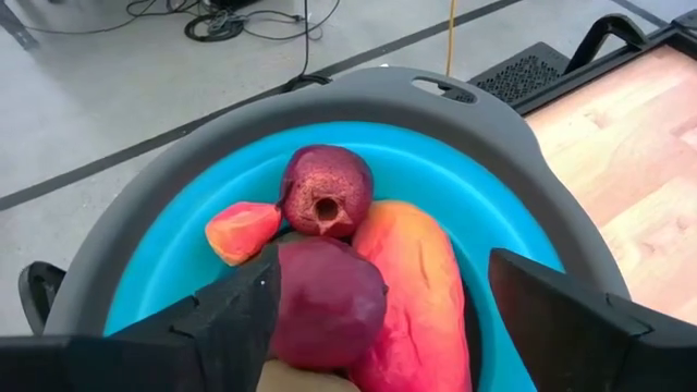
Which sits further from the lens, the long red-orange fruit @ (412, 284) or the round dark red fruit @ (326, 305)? Comparing the round dark red fruit @ (326, 305) with the long red-orange fruit @ (412, 284), the object at greater depth is the long red-orange fruit.
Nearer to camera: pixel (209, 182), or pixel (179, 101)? For pixel (209, 182) versus pixel (179, 101), closer to the camera is pixel (209, 182).
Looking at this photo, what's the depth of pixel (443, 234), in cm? The image puts pixel (443, 234) at a depth of 17.0 cm.
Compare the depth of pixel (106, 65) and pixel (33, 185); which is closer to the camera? In the comparison between pixel (106, 65) and pixel (33, 185), the closer to the camera is pixel (33, 185).
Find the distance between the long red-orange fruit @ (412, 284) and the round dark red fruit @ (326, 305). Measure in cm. The 3D distance between the long red-orange fruit @ (412, 284) and the round dark red fruit @ (326, 305) comes to 4.5 cm.
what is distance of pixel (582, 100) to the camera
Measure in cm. Pixel (582, 100) has a depth from the camera of 47.2 cm.
